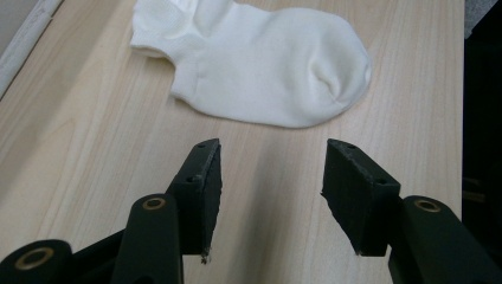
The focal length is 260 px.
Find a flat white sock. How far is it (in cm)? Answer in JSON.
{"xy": [261, 65], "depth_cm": 16.8}
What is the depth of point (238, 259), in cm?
13.7
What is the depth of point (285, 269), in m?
0.136
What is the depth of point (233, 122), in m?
0.158
